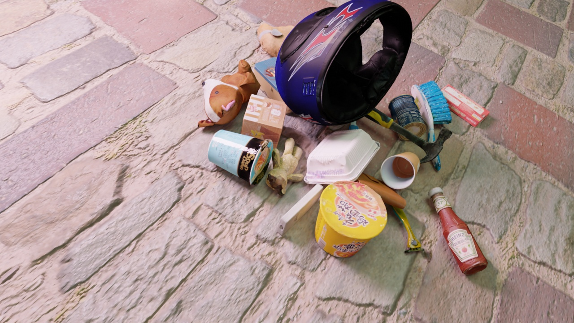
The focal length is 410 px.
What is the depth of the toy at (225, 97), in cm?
102.0
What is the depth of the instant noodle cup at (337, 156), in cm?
94.8
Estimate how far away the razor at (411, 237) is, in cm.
92.6
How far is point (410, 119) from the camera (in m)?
1.088
